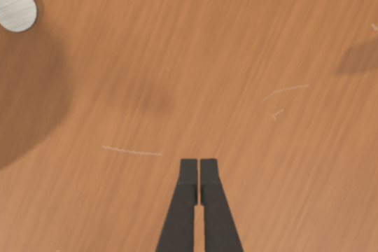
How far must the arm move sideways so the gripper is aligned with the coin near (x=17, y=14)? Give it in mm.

92 left

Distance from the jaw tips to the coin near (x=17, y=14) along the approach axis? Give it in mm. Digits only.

64

